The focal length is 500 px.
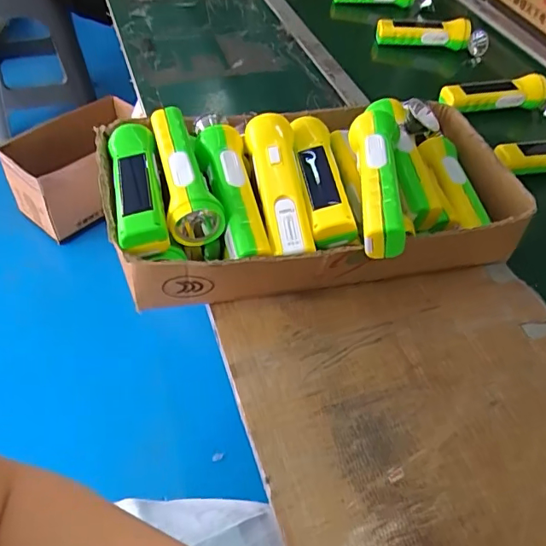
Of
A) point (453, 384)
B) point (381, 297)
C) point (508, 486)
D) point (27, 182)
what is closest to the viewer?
point (508, 486)

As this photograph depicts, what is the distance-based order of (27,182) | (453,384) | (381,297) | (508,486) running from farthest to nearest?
(27,182) → (381,297) → (453,384) → (508,486)

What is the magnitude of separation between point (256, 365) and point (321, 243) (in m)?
0.130

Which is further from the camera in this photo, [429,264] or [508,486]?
[429,264]

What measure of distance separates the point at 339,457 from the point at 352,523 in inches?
1.98

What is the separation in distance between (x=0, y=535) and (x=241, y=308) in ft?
0.885

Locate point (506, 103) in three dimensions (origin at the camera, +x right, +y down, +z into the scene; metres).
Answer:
(0.371, -0.269, 0.783)

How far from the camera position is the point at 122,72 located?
177.9 centimetres

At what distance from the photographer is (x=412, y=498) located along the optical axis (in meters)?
0.388

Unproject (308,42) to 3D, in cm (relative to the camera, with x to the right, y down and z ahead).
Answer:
(6.3, -40.8, 87.5)

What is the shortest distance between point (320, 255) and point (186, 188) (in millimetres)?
139

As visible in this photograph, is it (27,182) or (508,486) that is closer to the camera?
(508,486)

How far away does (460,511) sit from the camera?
0.385m

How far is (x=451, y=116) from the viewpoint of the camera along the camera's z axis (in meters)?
0.630

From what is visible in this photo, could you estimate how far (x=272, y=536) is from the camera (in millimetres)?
419

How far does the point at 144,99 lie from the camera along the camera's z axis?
2.387 feet

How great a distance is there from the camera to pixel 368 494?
0.389 m

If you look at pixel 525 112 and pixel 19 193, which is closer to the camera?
pixel 525 112

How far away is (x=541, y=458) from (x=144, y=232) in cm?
38.5

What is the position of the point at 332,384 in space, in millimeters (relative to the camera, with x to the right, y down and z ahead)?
(54, 101, 450)

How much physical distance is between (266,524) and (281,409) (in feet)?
0.330

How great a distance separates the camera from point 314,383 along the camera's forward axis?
450 mm

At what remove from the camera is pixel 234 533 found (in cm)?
41.4
